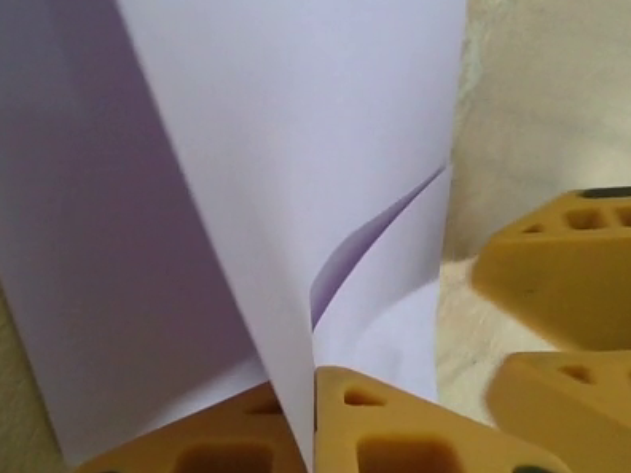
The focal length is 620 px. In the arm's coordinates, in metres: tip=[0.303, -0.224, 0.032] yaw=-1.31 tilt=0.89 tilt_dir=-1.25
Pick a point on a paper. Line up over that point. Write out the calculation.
Paper: at (265, 62)
Where the gripper would land: (239, 352)
Error right in the picture ~ 0.008 m
Error up in the picture ~ 0.048 m
Picture right, in the arm's axes = (cos(yaw), sin(yaw)) = (cos(-1.31), sin(-1.31)) = (0.258, -0.966)
Picture up, in the arm's axes = (-sin(yaw), cos(yaw)) = (0.966, 0.258)
Move = error right * picture right + error up * picture up = 0.008 * (0.258, -0.966) + 0.048 * (0.966, 0.258) = (0.048, 0.005) m
New position = tip + move = (0.303, -0.224) + (0.048, 0.005) = (0.351, -0.219) m
Length of the move = sqrt(0.048**2 + 0.005**2) = 0.048 m
Lined up before moving (within 0.02 m)? 0.048 >= 0.02, so no
